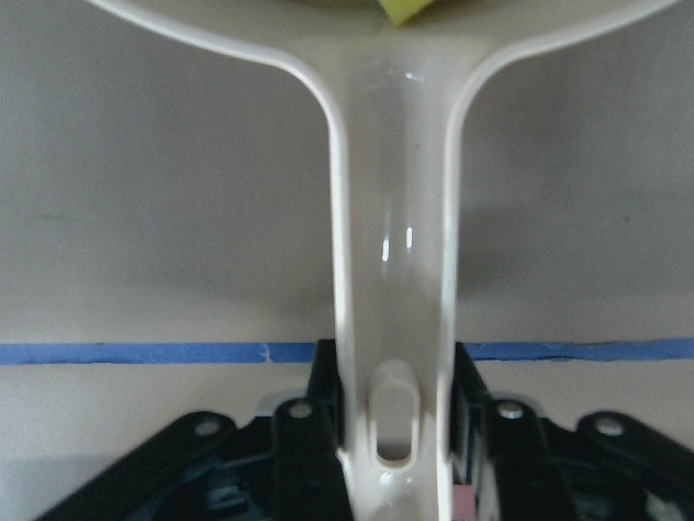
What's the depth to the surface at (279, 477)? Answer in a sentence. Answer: The surface at (279, 477) has a depth from the camera of 87 millimeters.
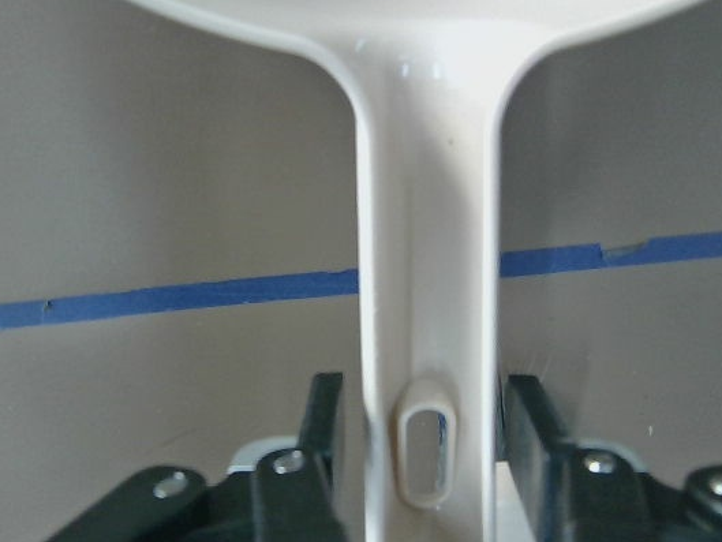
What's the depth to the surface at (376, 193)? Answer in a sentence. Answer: The surface at (376, 193) has a depth from the camera of 143 millimeters.
